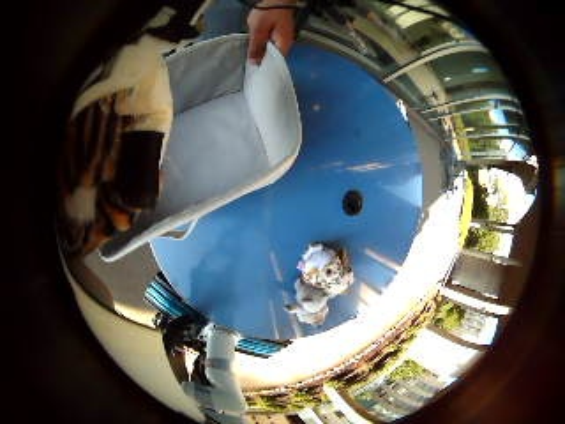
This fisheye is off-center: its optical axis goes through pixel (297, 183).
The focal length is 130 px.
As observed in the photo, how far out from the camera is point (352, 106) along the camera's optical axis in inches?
13.40

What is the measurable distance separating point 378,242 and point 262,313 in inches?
17.36

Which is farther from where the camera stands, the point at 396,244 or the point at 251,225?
the point at 396,244

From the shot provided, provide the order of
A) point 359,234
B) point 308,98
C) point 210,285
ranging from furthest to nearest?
point 359,234 → point 308,98 → point 210,285

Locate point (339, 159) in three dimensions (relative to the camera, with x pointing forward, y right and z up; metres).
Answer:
(0.333, 0.117, 0.092)

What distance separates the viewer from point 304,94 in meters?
0.294

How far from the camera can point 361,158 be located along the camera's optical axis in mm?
355

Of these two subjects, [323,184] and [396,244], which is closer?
[323,184]

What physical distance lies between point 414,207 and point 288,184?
60.3 cm

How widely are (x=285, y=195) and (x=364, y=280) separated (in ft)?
1.439

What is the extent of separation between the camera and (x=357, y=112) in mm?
347

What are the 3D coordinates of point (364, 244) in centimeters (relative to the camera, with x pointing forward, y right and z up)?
(38.3, 22.3, -16.0)

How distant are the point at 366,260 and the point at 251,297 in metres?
0.378

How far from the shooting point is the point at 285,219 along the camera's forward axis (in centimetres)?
29.4

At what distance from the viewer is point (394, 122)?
15.93 inches

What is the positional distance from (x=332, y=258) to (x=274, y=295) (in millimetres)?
191

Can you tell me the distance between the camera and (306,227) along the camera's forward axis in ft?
1.023

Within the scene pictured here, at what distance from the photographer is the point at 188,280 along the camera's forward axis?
22.2 cm

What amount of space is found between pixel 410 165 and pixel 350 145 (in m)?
0.359

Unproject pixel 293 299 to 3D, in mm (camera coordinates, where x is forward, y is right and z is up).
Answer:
(315, -5, -296)

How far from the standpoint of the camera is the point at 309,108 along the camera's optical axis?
0.300 meters

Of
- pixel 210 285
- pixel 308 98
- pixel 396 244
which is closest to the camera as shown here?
pixel 210 285

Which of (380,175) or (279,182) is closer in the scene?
(279,182)
